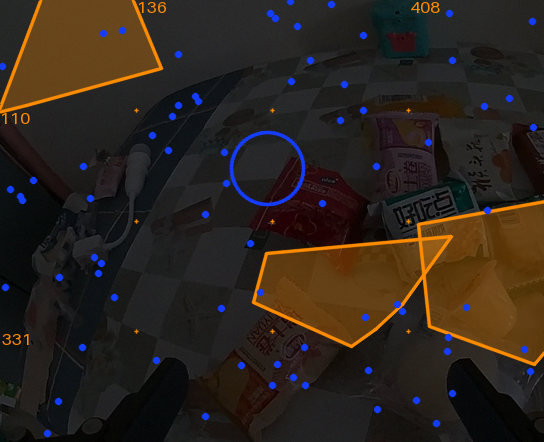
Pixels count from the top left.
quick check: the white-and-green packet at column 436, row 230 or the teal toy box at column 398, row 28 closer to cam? The white-and-green packet.
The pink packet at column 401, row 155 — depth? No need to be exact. 21 centimetres.
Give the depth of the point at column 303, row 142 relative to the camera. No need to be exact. 34 centimetres.
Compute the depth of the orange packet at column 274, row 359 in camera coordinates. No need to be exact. 16 centimetres.
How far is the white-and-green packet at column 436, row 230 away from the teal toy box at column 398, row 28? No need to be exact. 34 centimetres.
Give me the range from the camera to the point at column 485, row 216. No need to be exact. 18 centimetres.
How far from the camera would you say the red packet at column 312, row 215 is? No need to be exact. 22 centimetres.
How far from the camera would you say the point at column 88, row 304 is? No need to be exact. 34 centimetres.
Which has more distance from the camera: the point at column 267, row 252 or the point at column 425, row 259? The point at column 267, row 252.
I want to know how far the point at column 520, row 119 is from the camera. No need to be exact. 24 centimetres.
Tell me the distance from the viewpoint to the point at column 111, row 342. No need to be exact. 28 centimetres.
